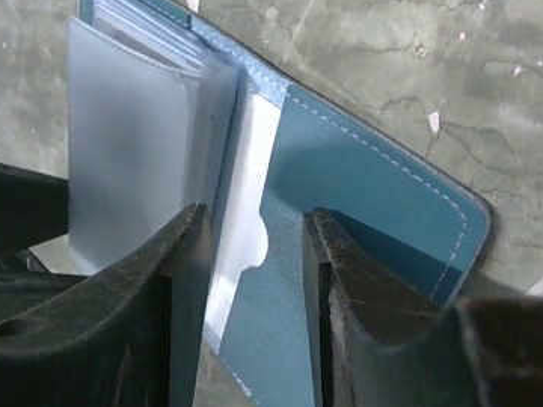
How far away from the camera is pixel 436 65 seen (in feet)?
0.389

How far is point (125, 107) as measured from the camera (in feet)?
0.575

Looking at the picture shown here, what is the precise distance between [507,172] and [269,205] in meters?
0.069

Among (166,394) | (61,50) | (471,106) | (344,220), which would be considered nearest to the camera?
(166,394)

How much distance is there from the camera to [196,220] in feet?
0.432

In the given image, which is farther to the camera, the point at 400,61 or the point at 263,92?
the point at 263,92

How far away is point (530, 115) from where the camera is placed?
108 millimetres

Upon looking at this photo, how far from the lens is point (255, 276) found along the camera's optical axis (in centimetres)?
17.9

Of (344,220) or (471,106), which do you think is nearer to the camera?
(471,106)

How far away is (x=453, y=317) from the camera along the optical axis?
38mm

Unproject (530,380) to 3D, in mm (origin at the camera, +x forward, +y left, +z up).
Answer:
(33, -14, -10)

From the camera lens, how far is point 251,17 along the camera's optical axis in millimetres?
153

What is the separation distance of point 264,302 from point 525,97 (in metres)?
0.100

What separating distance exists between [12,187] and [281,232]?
95 mm

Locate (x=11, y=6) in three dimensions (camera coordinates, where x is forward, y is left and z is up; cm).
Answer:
(26.5, 11.9, 9.0)

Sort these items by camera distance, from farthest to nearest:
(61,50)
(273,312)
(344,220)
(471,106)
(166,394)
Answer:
(61,50) > (273,312) > (344,220) > (471,106) > (166,394)

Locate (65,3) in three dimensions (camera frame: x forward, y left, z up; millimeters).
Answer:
(226, 80, 78)

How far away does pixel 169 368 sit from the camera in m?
0.095

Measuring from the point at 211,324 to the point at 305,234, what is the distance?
0.081 meters

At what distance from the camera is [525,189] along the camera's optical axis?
113 millimetres

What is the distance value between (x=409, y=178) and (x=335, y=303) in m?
0.048

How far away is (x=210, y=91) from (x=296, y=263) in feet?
0.170

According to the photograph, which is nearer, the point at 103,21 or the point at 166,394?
the point at 166,394
